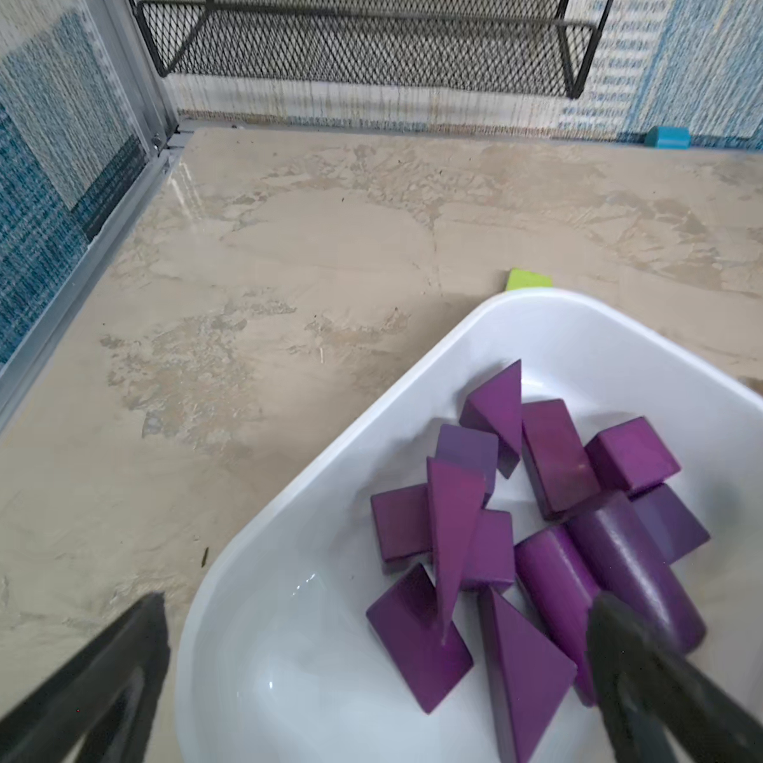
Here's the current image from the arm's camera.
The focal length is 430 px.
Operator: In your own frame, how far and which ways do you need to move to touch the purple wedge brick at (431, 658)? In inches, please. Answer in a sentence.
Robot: You'd move 0.8 in to the right, 3.5 in down and 1.7 in forward.
